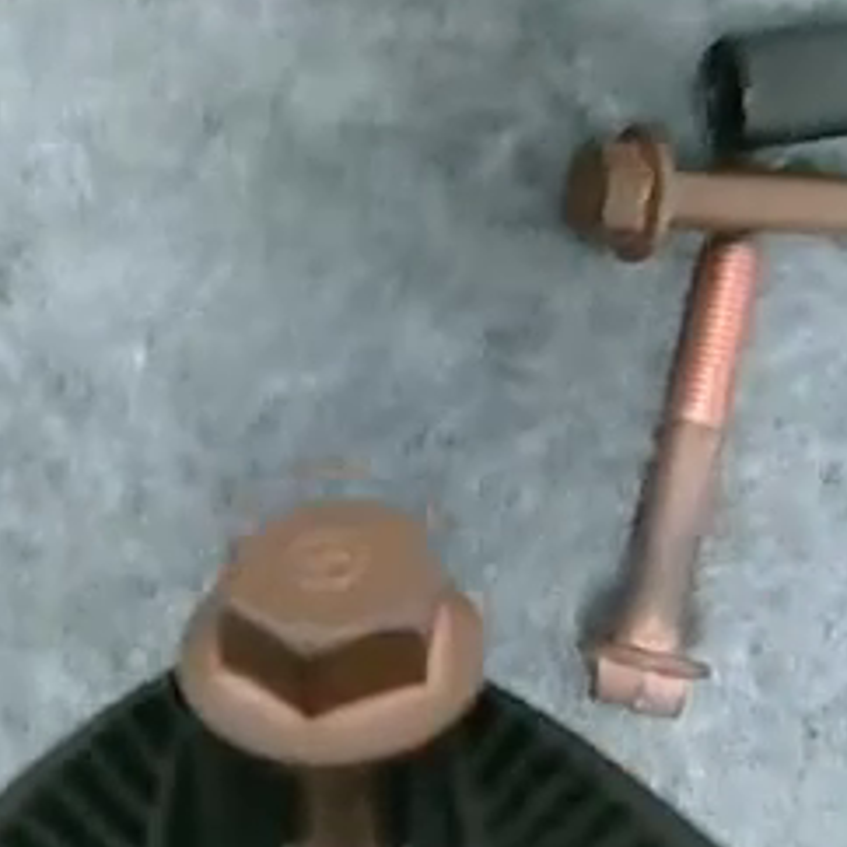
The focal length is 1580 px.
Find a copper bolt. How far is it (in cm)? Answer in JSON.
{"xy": [642, 670], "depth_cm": 24.0}
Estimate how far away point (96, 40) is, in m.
0.233
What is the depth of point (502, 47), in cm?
24.7
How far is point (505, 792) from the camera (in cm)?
10.5
